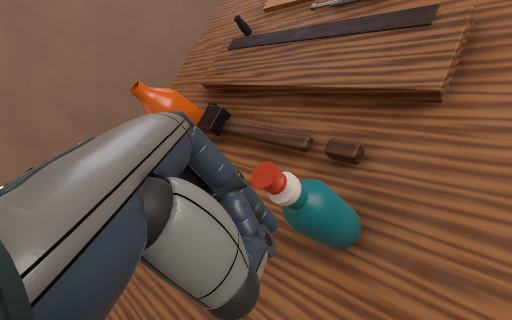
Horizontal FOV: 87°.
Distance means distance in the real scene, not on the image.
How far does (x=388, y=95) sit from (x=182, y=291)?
15.03 inches

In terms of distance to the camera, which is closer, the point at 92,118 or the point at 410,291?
the point at 410,291

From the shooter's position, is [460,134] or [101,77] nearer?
[460,134]

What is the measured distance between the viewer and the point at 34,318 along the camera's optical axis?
0.155ft

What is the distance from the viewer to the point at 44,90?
1538 mm

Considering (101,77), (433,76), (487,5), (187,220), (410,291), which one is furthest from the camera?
(101,77)

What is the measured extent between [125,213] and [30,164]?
196.3 cm

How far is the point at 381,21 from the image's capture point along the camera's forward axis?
421 millimetres

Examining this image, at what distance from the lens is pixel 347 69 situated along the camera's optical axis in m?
0.42

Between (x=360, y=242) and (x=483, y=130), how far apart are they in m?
0.18

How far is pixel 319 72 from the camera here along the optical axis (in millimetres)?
459

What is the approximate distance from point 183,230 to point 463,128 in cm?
35.7

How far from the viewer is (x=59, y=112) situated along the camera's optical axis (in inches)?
63.24

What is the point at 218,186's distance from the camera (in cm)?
14.4

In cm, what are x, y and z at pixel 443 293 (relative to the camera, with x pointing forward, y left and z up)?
(26.2, -18.1, -12.9)

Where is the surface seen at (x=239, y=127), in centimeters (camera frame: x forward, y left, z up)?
(53.3, 3.2, 6.4)

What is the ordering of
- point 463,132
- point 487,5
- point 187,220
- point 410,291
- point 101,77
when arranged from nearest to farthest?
point 187,220
point 410,291
point 463,132
point 487,5
point 101,77

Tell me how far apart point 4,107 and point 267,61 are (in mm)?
1618

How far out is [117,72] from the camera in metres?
1.77

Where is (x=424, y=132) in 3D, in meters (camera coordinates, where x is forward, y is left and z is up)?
(0.340, -0.211, 0.034)

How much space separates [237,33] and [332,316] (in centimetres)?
71.8

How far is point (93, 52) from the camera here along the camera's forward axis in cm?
165.7
